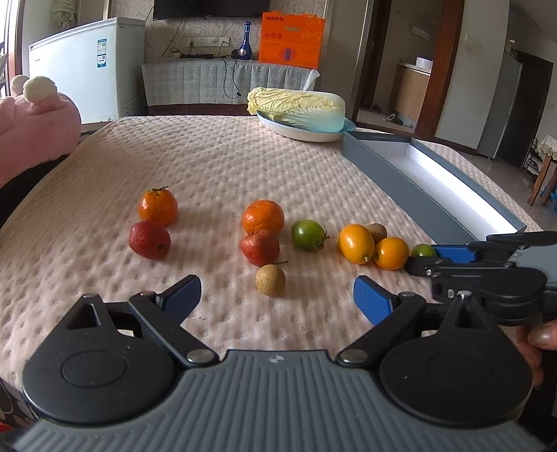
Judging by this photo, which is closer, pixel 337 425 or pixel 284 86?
pixel 337 425

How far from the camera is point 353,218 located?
291 mm

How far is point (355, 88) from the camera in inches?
80.31

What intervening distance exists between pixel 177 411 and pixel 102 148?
469 millimetres

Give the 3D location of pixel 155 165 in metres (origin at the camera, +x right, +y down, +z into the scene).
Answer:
(-0.173, -0.074, 0.337)

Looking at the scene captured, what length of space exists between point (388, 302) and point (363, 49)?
2360 mm

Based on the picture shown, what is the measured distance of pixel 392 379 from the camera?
0.150 ft

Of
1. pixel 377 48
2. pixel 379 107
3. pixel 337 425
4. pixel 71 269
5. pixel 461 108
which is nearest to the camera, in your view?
pixel 337 425

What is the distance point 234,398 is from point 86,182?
358 mm

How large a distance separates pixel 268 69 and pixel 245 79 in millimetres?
167

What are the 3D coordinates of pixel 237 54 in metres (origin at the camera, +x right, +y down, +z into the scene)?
(-0.305, -1.255, 1.702)

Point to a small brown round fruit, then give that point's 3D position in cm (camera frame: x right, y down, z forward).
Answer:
[271, 280], at (-0.5, 4.6, 18.7)

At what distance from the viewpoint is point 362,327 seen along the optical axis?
17.6 cm

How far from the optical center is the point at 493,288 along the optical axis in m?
0.12

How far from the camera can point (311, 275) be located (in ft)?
0.71

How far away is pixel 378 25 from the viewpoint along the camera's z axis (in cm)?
256.4

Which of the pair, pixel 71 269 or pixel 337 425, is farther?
pixel 71 269

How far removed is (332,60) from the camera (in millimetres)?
1868

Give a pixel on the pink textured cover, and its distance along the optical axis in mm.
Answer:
(244, 163), 368 mm
